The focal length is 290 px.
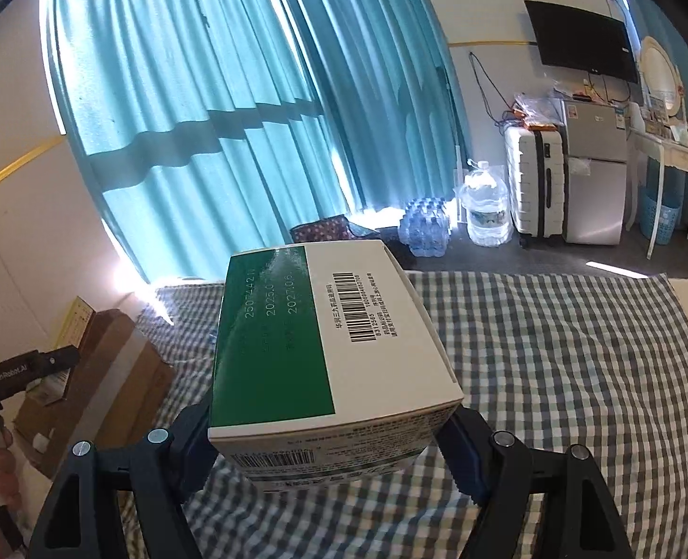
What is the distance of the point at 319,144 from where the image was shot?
1.779 meters

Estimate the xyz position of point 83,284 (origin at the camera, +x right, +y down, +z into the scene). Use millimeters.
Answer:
(-707, -1, 560)

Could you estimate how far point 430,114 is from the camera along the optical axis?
1.583 meters

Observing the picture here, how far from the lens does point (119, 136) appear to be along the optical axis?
0.673m

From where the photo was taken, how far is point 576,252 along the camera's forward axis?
4.022 feet

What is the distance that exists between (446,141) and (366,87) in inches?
24.41

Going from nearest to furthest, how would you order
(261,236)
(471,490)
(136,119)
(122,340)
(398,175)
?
(471,490) < (122,340) < (136,119) < (261,236) < (398,175)

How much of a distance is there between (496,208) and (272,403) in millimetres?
1576

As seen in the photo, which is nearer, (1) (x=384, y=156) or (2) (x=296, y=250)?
(2) (x=296, y=250)

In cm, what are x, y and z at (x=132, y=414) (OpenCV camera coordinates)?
(-30.0, 18.7, 30.2)

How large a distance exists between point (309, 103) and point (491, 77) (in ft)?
3.783

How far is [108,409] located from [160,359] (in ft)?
0.443

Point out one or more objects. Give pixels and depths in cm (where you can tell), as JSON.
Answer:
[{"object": "cardboard box", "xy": [110, 361], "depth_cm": 29.0}, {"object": "checked cloth", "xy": [546, 361], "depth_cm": 24.6}, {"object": "suitcase", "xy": [534, 181], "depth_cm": 117.3}, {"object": "fridge", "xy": [595, 171]}]

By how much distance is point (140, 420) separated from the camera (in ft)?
1.027

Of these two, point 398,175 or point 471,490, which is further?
point 398,175

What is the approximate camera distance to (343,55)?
1.512m

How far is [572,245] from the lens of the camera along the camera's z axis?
1272 millimetres

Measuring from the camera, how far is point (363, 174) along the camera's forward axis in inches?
78.34
